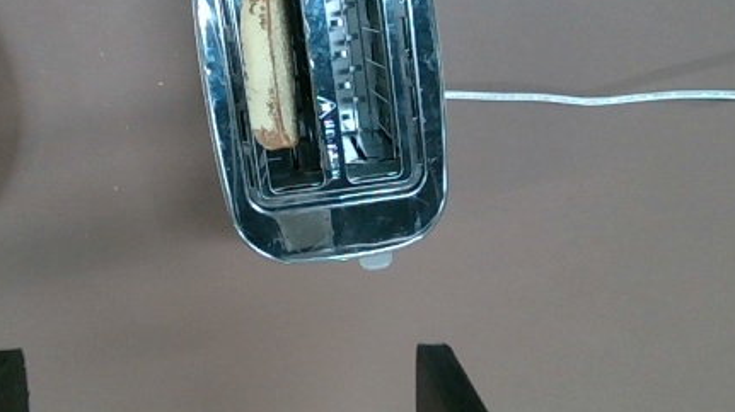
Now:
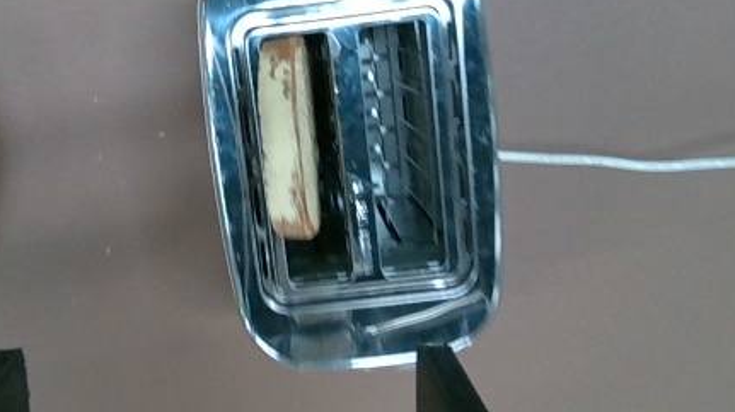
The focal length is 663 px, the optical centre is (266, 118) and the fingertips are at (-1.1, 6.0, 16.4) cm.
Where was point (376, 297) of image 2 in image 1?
[344, 199]
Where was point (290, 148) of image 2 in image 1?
[267, 70]
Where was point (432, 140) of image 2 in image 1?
[387, 68]
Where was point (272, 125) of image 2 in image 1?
[252, 51]
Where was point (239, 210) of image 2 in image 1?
[228, 128]
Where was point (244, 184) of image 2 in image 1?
[231, 107]
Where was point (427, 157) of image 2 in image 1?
[387, 87]
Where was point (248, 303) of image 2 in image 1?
[237, 208]
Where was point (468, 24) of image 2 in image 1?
out of view
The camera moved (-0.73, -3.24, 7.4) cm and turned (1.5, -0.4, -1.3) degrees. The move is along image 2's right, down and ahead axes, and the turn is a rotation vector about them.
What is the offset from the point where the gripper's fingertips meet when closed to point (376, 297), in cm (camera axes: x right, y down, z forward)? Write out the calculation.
Match in image 1: (344, 199)
Lens distortion: small
Corrected for the turn = (344, 199) rotated by (-1.5, 0.4, 1.3) degrees = (347, 219)
Parallax in y = 219 − 297 = -78 px
Pixels from centre = 219 − 118 = 101 px
Depth = (focal length × move down − pixels from centre × move ahead) ÷ parallax = (663 × (-3.24) − 101 × 7.4) ÷ (-78) = (-2148.12 − 747.4) ÷ (-78) = -2895.52 ÷ (-78) = 37.1 cm
Right of the camera = (x − centre x) × depth ÷ focal length = (376 − 266) × 37.1 ÷ 663 = 6.2 cm
Down from the camera = (y − centre y) × depth ÷ focal length = (297 − 118) × 37.1 ÷ 663 = 10.0 cm
Offset = (right, down, depth) − fingertips = (6.2, 10.0, 37.1) − (-1.1, 6.0, 16.4) = (7.3, 4.0, 20.7) cm
Would the fingertips close on that exact spot? no
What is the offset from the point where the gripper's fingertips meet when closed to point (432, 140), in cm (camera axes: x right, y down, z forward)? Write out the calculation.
Match in image 1: (387, 68)
Lens distortion: small
Corrected for the turn = (387, 68) rotated by (-1.5, 0.4, 1.3) degrees = (393, 88)
Parallax in y = 88 − 140 = -52 px
Pixels from centre = 88 − 118 = -30 px
Depth = (focal length × move down − pixels from centre × move ahead) ÷ parallax = (663 × (-3.24) − (-30) × 7.4) ÷ (-52) = (-2148.12 − (-222)) ÷ (-52) = -1926.12 ÷ (-52) = 37.0 cm
Right of the camera = (x − centre x) × depth ÷ focal length = (432 − 266) × 37.0 ÷ 663 = 9.3 cm
Down from the camera = (y − centre y) × depth ÷ focal length = (140 − 118) × 37.0 ÷ 663 = 1.2 cm
Offset = (right, down, depth) − fingertips = (9.3, 1.2, 37.0) − (-1.1, 6.0, 16.4) = (10.4, -4.8, 20.6) cm
Would the fingertips close on that exact spot? no
